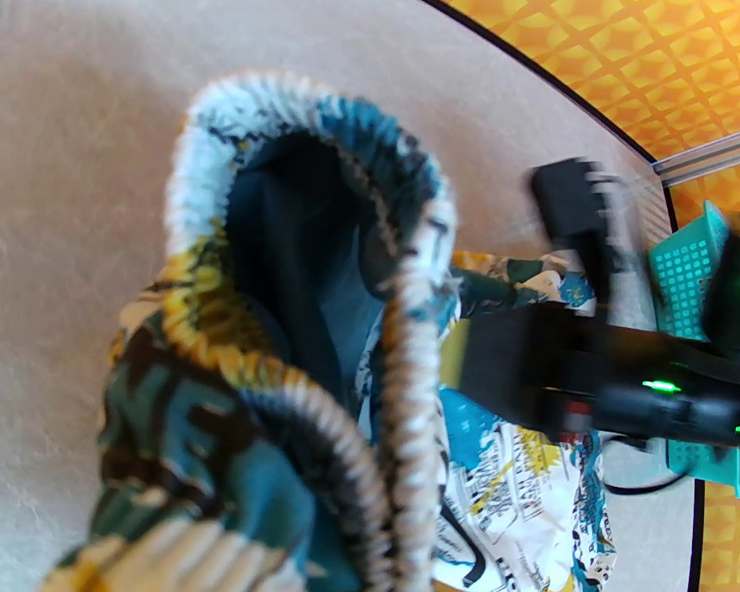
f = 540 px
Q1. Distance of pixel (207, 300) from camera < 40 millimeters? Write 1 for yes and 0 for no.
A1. 0

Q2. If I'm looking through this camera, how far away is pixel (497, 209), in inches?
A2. 16.2

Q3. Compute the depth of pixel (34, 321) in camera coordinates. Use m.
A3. 0.191

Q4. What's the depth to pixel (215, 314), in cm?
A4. 7.3

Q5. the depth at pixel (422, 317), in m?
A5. 0.065

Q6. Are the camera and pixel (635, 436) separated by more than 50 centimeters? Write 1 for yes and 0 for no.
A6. 0

